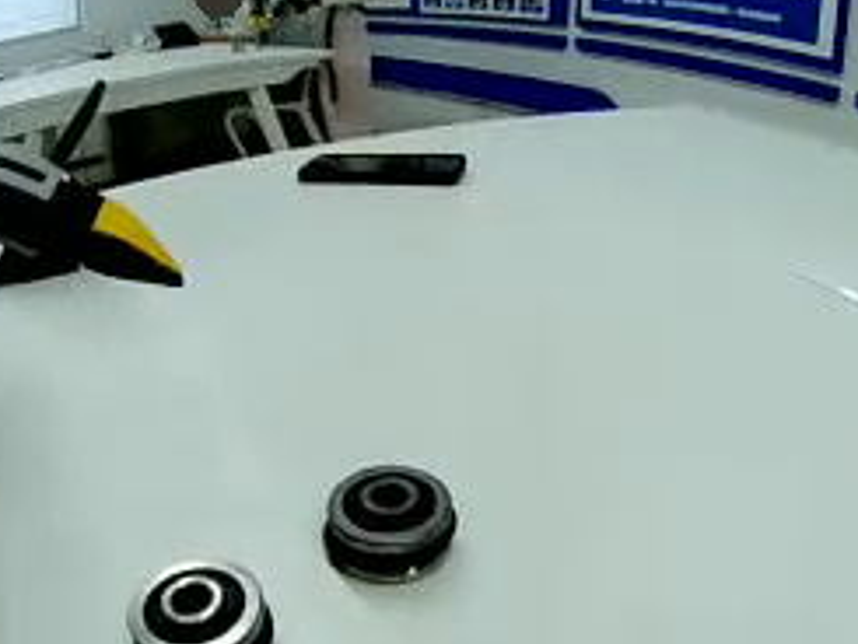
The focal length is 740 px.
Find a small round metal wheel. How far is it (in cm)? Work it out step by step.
Location: (393, 519)
Edge pixels: (327, 523), (453, 523)
Span in pixels = 453 − 327 = 126 px
True span ≈ 4.1 cm
Distance = focal length × true span ÷ span in pixels = 740 × 4.1 ÷ 126 = 24.1 cm
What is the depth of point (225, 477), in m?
0.283
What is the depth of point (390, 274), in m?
0.467
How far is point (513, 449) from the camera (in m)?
0.305
